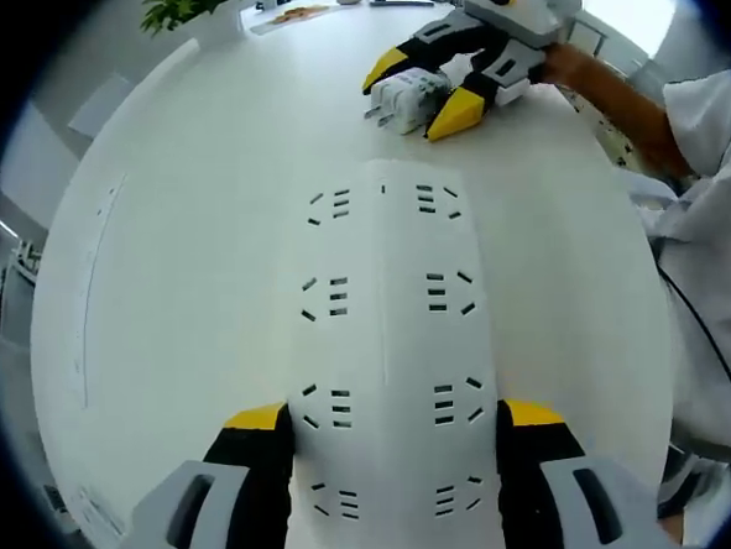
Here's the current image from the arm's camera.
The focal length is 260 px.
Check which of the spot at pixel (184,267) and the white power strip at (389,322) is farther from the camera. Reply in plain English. That's the spot at pixel (184,267).
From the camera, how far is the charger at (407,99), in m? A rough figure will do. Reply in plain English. I'd say 0.15 metres.
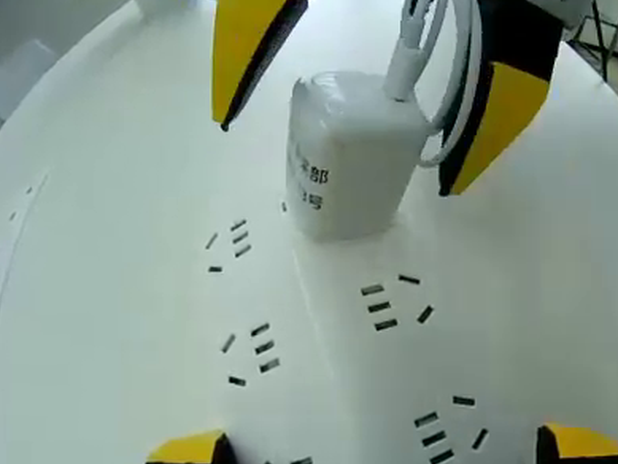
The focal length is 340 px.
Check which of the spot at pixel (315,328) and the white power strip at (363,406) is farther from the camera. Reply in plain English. That's the spot at pixel (315,328).
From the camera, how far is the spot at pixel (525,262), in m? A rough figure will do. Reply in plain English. I'd say 0.13 metres.
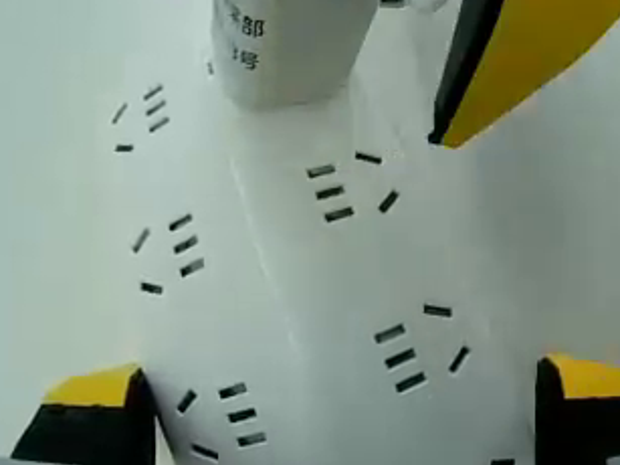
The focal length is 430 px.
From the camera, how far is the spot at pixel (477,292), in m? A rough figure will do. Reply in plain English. I'd say 0.13 metres.
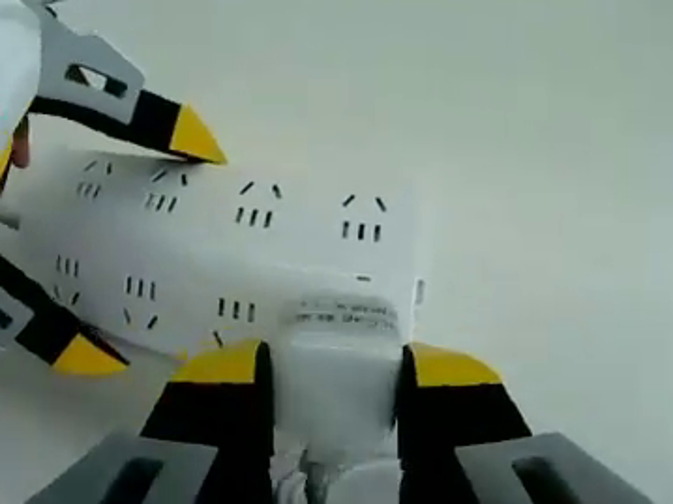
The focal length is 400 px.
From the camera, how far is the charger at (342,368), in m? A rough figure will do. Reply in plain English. I'd say 0.10 metres.
